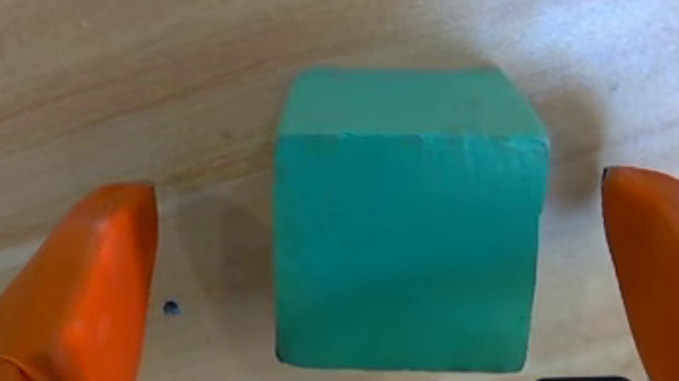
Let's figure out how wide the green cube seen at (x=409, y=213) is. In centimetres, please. 4.0
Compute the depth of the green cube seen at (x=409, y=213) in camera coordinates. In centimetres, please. 11.7
